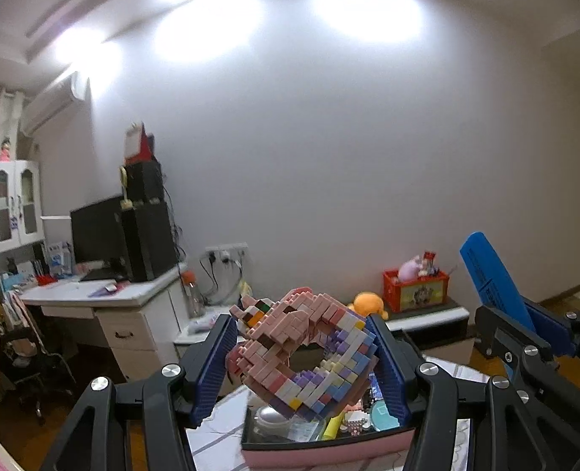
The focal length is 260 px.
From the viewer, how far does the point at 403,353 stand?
0.081m

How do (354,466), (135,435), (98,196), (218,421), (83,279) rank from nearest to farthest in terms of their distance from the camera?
(354,466), (218,421), (135,435), (83,279), (98,196)

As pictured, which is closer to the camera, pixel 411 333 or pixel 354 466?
pixel 354 466

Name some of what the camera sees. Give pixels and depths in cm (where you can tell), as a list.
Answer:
- brick model (299, 353)
- pink box (325, 453): 22.5 cm

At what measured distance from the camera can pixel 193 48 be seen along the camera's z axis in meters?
1.222

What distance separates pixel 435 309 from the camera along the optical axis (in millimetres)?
1128

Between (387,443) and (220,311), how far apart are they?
1.227 meters

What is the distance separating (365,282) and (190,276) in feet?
3.114

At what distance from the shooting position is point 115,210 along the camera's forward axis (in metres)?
1.210

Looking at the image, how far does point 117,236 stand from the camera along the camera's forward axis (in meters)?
1.225

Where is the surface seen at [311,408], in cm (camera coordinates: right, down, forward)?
(0.7, 5.9, 7.4)

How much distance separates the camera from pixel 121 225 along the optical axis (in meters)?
1.038

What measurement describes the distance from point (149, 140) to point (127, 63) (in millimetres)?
791

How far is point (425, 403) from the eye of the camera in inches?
2.30

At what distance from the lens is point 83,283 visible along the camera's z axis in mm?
1192

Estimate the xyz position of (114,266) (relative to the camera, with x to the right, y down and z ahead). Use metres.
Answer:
(-1.079, 0.171, 1.327)

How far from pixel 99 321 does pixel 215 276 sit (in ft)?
2.251

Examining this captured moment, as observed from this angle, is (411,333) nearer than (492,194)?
Yes
